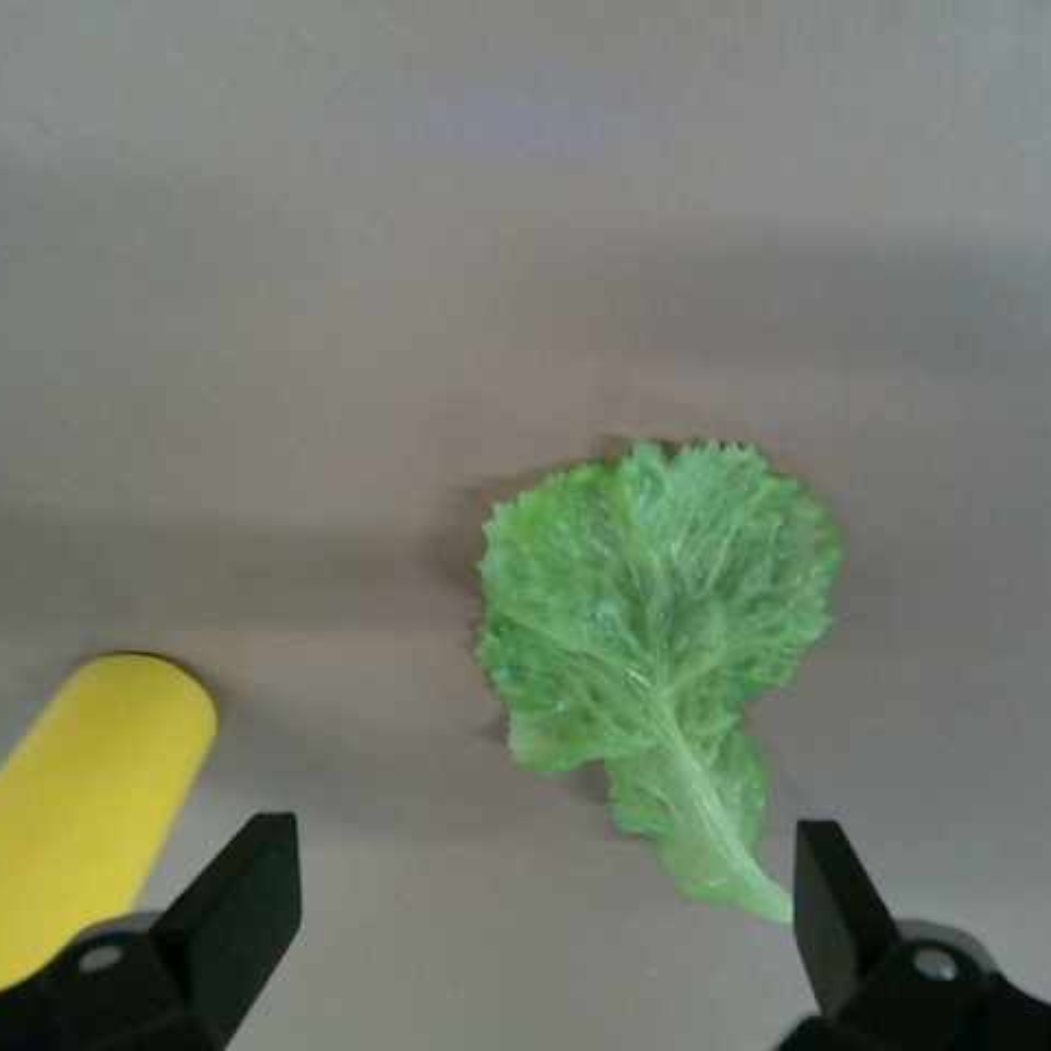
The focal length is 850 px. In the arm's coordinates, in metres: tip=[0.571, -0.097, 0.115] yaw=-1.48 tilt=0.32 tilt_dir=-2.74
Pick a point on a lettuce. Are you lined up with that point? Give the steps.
Lettuce: pixel (657, 638)
Going straight down, the gripper lands at: (537, 613)
Error right in the picture ≈ 0.036 m
Error up in the picture ≈ -0.014 m
Picture right, in the arm's axes = (cos(yaw), sin(yaw)) = (cos(-1.48), sin(-1.48)) = (0.091, -0.996)
Picture up, in the arm's axes = (-sin(yaw), cos(yaw)) = (0.996, 0.091)
Move = error right × picture right + error up × picture up = 0.036 × (0.091, -0.996) + (-0.014) × (0.996, 0.091) = (-0.011, -0.037) m
New position = tip + move = (0.571, -0.097) + (-0.011, -0.037) = (0.560, -0.134) m
Distance to move = √((-0.011)² + (-0.037)²) = 0.039 m
Lined up (within 0.02 m)? 0.039 ≥ 0.02, so no
